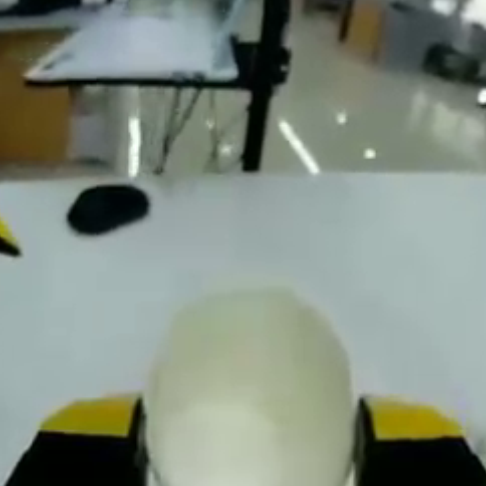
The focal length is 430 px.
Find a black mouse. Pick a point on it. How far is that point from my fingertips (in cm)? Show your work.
Where the fingertips would meet: pixel (282, 386), depth ≈ 12.8 cm
Black mouse: pixel (109, 205), depth ≈ 47.4 cm
Forward = object depth - fingertip depth = 47.4 - 12.8 = 34.6 cm
Right of the fingertips ≈ -16.9 cm
Down from the fingertips ≈ -6.2 cm
Straight-line distance = √(forward² + right² + down²) = √(34.6² + (-16.9)² + (-6.2)²) = 39.0 cm
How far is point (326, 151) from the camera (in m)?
2.673
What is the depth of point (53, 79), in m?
0.472
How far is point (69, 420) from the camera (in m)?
0.088
